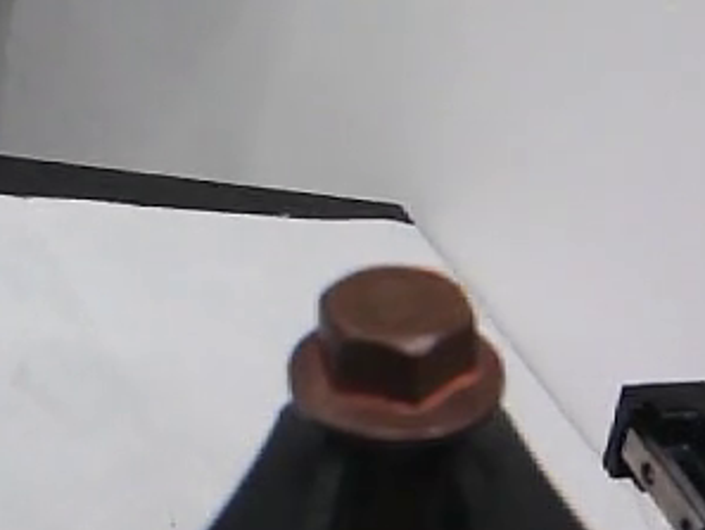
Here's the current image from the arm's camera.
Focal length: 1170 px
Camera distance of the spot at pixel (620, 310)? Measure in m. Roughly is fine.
0.84 m
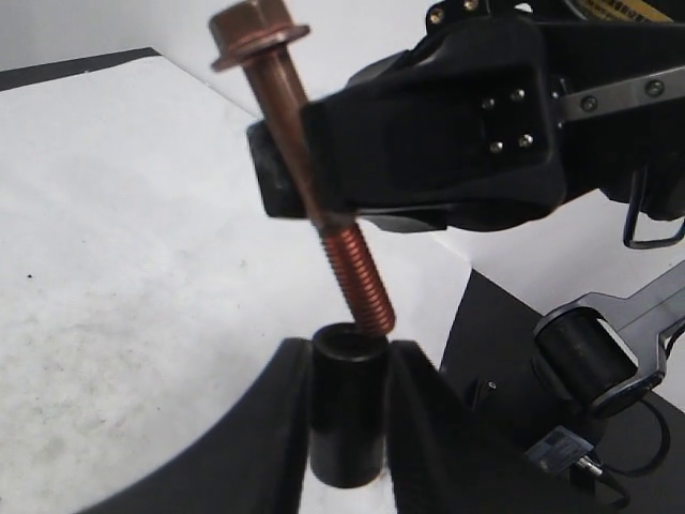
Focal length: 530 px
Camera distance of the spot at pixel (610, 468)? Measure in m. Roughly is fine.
0.59 m
